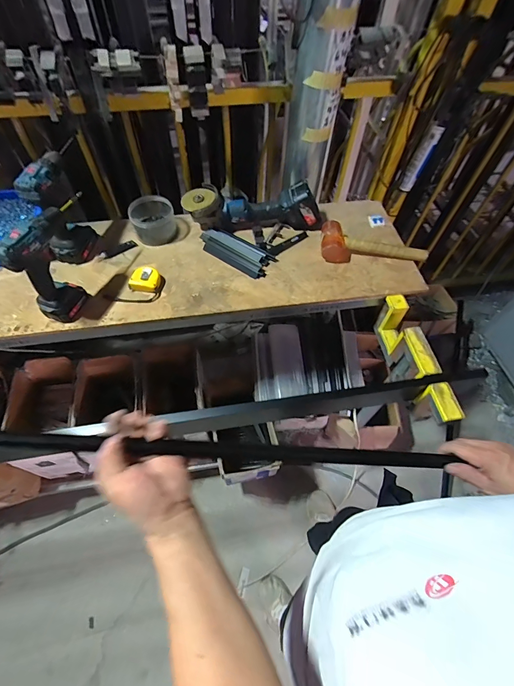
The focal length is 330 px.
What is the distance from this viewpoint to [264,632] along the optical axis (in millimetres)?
1158

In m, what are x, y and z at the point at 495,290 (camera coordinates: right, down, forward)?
(1.445, -0.316, 2.028)

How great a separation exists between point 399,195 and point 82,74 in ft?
3.38

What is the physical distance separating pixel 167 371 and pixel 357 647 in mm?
1204

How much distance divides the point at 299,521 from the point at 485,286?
1659mm

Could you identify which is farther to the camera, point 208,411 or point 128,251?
point 128,251

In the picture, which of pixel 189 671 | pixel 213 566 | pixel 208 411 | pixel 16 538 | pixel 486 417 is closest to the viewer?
pixel 189 671

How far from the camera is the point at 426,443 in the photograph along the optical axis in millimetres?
1541

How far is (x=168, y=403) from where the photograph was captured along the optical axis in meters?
1.31

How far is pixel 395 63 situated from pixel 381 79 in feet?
0.20

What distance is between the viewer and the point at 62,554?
4.187ft

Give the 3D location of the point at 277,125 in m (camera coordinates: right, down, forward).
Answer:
(0.066, -0.711, 1.093)

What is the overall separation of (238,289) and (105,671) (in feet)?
4.35

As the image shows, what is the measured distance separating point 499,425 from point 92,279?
1.88 metres

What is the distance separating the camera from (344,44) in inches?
28.35

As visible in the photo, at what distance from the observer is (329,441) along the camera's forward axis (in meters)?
1.40

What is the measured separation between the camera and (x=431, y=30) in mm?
852

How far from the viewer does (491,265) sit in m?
1.85

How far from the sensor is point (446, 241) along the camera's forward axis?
1871 millimetres

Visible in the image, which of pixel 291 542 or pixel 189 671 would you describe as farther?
pixel 291 542

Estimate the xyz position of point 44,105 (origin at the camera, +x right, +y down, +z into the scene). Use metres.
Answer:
(-0.537, -0.603, 0.847)

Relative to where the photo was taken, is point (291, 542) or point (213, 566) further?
point (291, 542)

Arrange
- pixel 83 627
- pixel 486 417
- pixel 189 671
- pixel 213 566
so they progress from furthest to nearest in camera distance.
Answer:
pixel 486 417 → pixel 83 627 → pixel 213 566 → pixel 189 671
